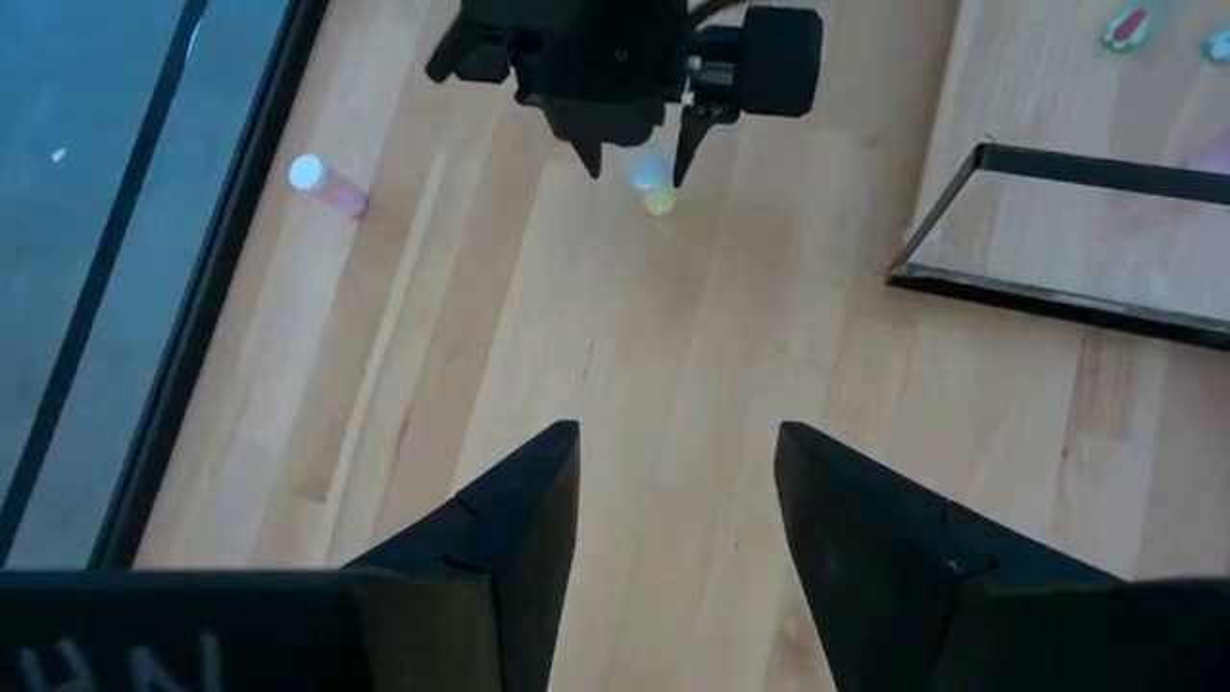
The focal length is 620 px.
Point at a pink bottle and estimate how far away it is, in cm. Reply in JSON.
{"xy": [318, 181], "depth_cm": 44.2}
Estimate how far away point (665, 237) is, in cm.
44.6
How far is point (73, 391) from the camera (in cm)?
155.1
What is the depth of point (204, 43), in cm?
168.3
